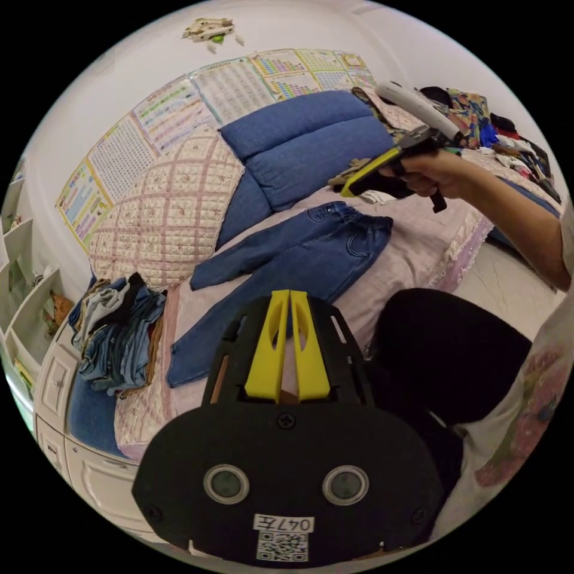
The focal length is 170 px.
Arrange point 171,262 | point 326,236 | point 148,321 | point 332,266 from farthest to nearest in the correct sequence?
point 171,262 > point 148,321 > point 326,236 > point 332,266

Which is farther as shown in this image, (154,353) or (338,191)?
(338,191)

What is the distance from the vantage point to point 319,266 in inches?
15.30

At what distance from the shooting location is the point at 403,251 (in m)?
0.324

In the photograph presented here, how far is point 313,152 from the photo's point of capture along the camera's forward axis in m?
0.682

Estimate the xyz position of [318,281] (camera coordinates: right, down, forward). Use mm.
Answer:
(62, -25, 355)

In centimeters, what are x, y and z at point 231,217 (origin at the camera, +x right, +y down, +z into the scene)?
(-27.5, -35.1, 71.3)

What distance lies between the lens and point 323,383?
0.214ft

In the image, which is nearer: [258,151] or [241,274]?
[241,274]

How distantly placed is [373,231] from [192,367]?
0.553 meters

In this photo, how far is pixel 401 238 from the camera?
34.8 centimetres

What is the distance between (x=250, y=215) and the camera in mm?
757

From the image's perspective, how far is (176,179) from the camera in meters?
0.567

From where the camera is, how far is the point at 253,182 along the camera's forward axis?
0.723 meters

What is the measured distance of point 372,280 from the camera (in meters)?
0.309

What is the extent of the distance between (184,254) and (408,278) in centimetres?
85.0

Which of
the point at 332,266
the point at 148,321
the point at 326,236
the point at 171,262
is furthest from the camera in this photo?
the point at 171,262

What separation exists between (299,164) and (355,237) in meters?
0.585

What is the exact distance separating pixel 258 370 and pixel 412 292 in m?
0.300

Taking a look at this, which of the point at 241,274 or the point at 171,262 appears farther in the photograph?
the point at 171,262

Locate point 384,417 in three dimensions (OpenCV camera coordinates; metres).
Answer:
(0.034, 0.045, 0.045)

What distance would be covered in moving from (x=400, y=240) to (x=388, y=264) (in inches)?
3.76

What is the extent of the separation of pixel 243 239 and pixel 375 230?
505 millimetres
